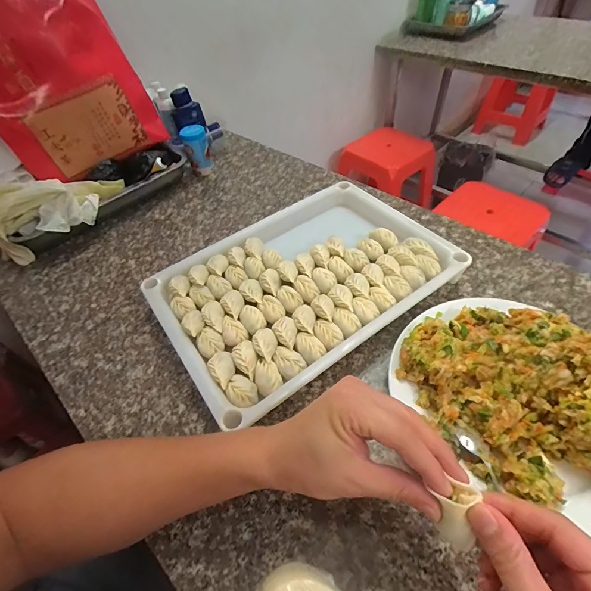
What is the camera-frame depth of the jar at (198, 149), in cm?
70.6
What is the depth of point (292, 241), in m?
0.444
